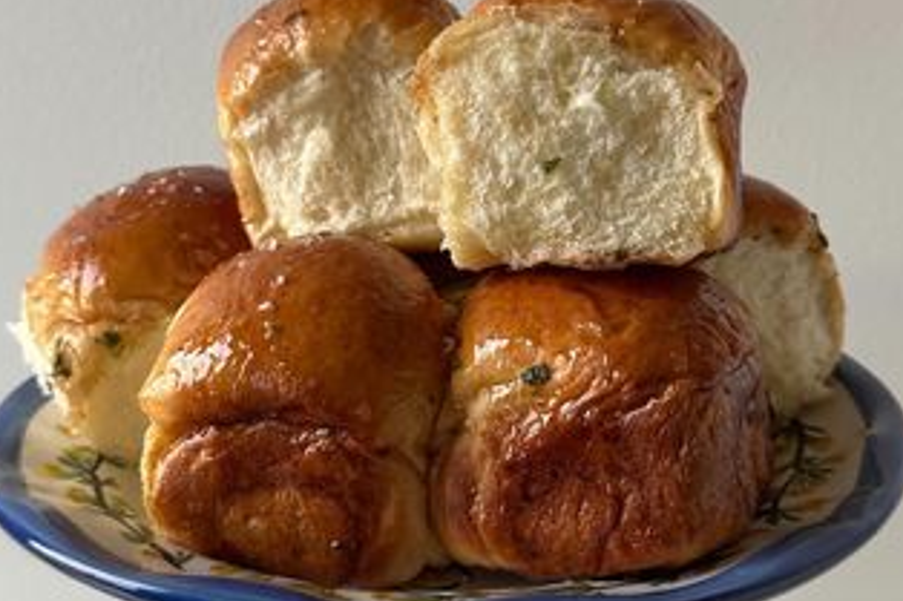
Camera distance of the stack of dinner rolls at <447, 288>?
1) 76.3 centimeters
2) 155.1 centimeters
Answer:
1) 76.3 centimeters
